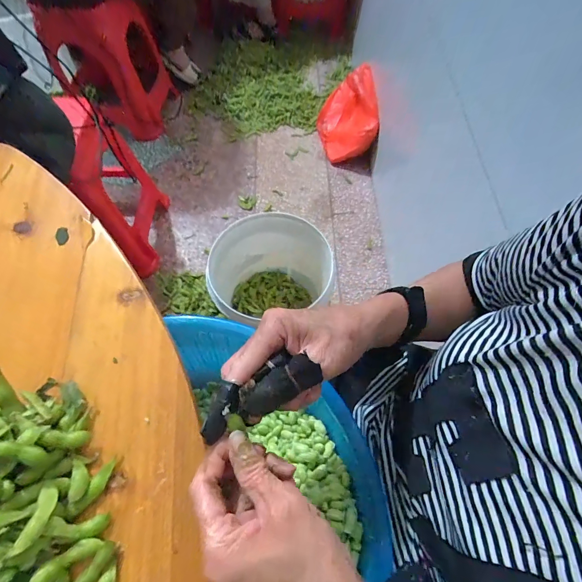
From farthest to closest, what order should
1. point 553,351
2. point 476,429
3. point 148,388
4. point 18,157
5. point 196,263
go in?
point 196,263 → point 18,157 → point 148,388 → point 476,429 → point 553,351

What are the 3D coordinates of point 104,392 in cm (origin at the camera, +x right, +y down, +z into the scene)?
(-16.0, 8.7, 28.7)

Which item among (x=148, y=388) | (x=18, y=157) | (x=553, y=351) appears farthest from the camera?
(x=18, y=157)

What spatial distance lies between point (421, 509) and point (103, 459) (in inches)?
10.48

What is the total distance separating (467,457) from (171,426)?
9.10 inches

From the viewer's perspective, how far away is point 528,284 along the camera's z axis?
0.899ft

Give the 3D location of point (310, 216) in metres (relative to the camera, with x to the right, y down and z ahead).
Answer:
(0.078, -0.297, 1.337)

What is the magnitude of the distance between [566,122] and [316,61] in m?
1.384

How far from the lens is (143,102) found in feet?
4.446

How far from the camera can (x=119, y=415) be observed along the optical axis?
28.0 centimetres

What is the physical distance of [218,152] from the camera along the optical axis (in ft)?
4.789

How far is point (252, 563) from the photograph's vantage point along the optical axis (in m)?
0.184

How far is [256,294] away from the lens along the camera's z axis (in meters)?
1.094

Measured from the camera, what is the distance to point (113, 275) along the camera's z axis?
0.331 meters

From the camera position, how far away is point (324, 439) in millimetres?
363

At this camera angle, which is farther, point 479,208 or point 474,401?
point 479,208

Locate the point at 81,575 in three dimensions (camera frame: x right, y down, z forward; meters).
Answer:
(-0.141, 0.192, 0.225)

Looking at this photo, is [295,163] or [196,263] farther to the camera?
[295,163]

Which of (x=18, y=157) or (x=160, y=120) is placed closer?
(x=18, y=157)

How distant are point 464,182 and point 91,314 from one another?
5.518 ft

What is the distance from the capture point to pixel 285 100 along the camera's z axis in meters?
1.623

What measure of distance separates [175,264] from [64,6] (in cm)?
85.1

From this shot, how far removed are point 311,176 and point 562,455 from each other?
4.585 ft
